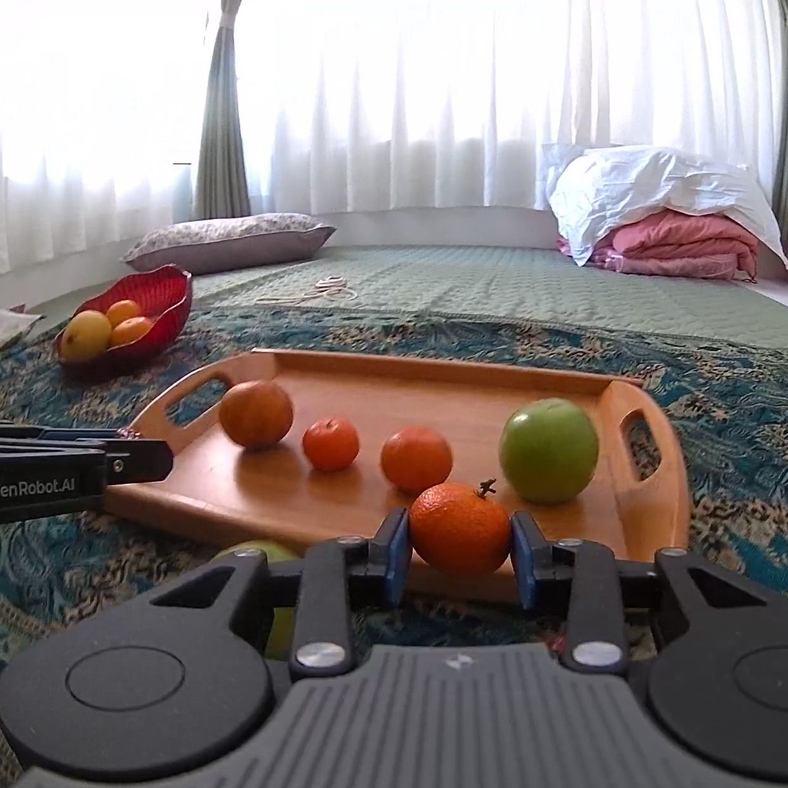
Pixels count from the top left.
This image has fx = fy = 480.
Q: If I flick the green apple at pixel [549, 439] sideways toward whichever left-or-right border of the image is closest, does it go right or left?
A: Right.
Q: Does dragging the green apple rightward take it away from the middle of the image?
A: Yes.
Q: Could the gripper sweep through the whole right half of the photo and hit the part of the wooden tray at pixel [620, 517]?
A: Yes.
Q: If you stood in front of the camera looking at it, would the wooden tray at pixel [620, 517] be on your right?
A: No.
